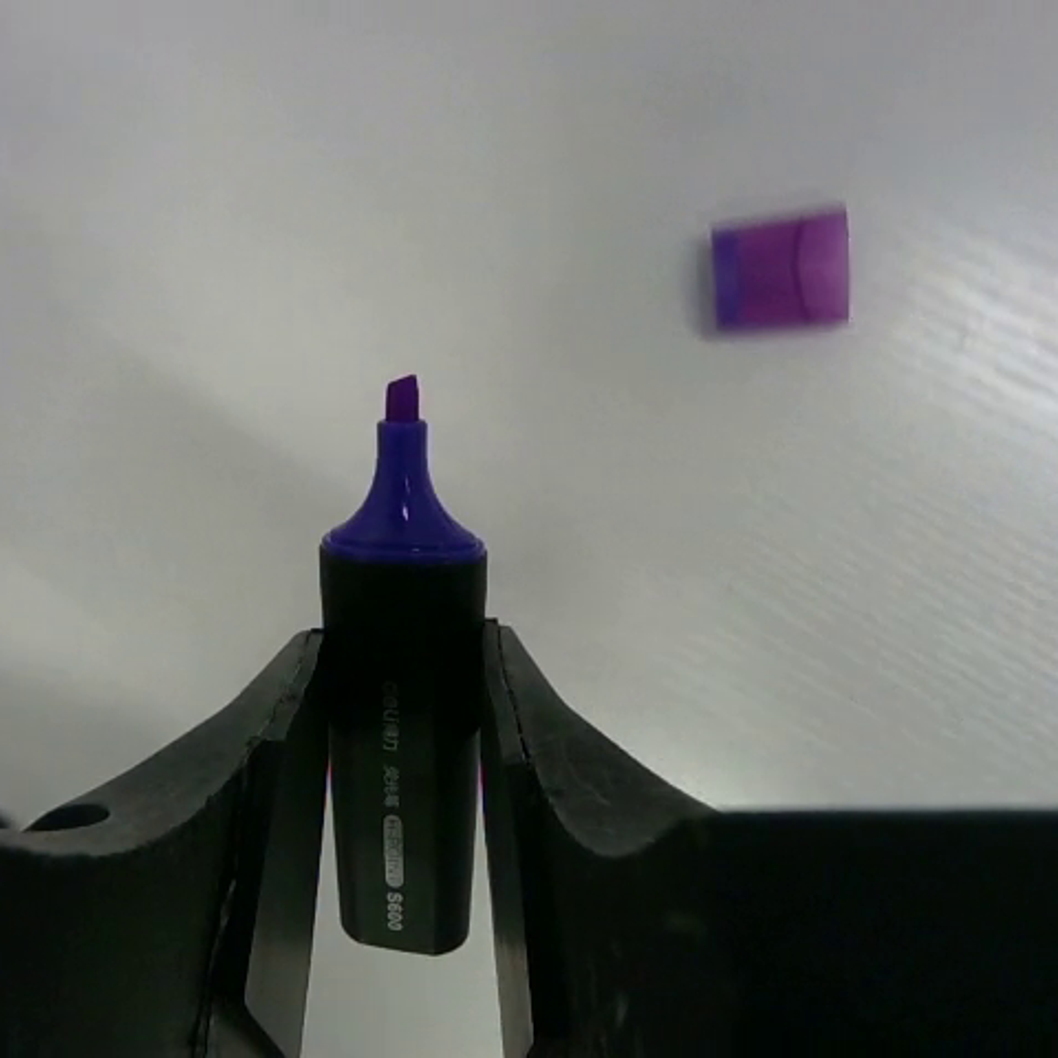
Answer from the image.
- Can you estimate how wide the loose purple cap actually is? Use m.
- Around 0.029 m across.
- For the log: distance between the black-bodied marker at column 400, row 752 and the loose purple cap at column 779, row 272? Use m.
- That's roughly 0.141 m.
